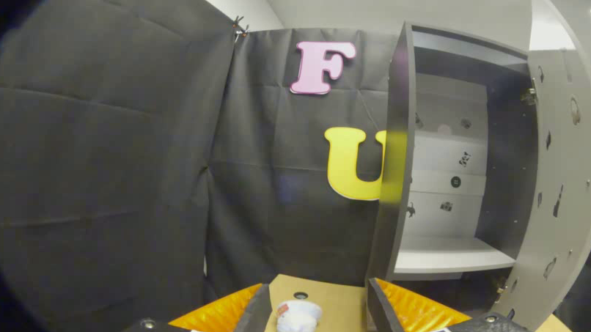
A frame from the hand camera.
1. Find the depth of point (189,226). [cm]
Approximately 93.0 centimetres.
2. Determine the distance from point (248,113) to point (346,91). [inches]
About 18.0 inches apart.
